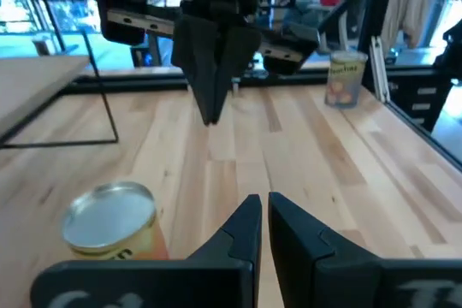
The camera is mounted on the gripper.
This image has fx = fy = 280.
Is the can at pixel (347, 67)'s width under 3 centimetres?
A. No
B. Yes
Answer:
A
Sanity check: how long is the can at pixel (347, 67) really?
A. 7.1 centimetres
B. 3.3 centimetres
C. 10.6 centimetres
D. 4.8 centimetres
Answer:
C
